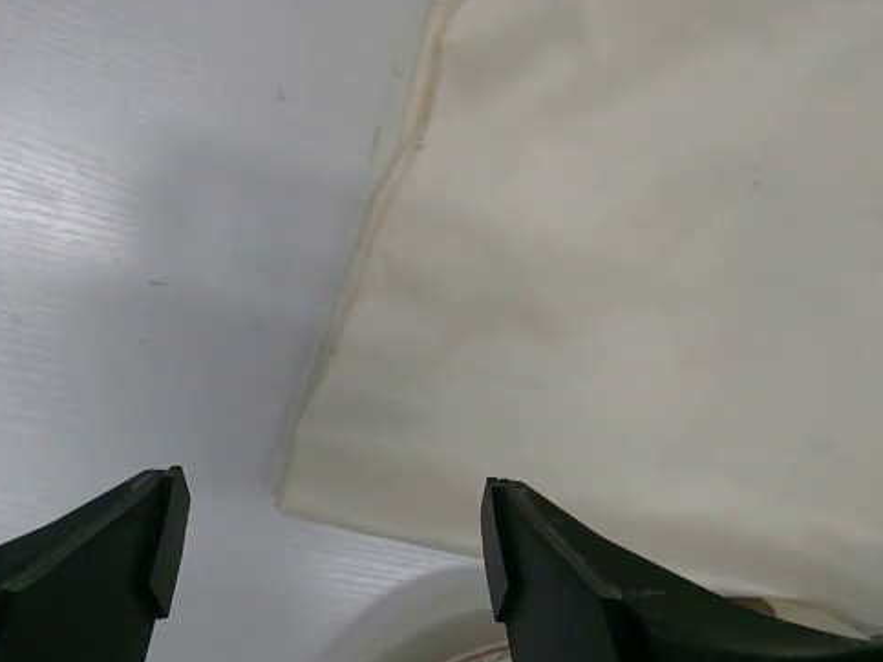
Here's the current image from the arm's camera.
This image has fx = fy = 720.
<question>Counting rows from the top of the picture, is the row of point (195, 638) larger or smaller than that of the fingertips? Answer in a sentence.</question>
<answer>The row number is larger for point (195, 638).</answer>
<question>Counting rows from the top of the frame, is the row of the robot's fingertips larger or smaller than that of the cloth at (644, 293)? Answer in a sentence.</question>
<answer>The row number is larger for the robot's fingertips.</answer>
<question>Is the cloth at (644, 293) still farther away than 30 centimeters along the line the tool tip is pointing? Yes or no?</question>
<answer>No.</answer>
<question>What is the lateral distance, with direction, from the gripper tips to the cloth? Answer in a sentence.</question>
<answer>To be in line with the cloth, the fingertips should slide 15.1 centimeters to the right.</answer>
